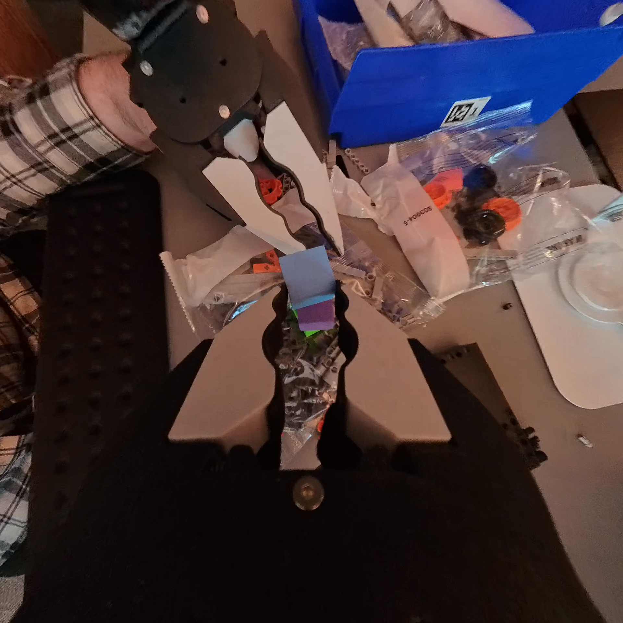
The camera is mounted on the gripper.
Q1. What is the distance between the camera and the surface at (200, 254)?
A1. That's 22.9 cm.

Q2. What's the camera depth reading for the surface at (301, 256)?
A2. It's roughly 14.0 cm from the lens.

Q3. Measure the surface at (96, 347) to the surface at (522, 55), straight line.
A3. The distance is about 44.2 cm.

Q4. Checking: how far is the surface at (560, 36) from my camera right now?
A4. About 21.9 cm.

Q5. The surface at (522, 55) is how far from the camera?
A5. Roughly 22.8 cm from the viewpoint.

Q6. Which one is less deep in the scene, the surface at (500, 234) or the surface at (96, 347)?
A6. I'd say the surface at (96, 347).

Q7. Range to the surface at (590, 120)?
A7. About 33.0 cm from the camera.

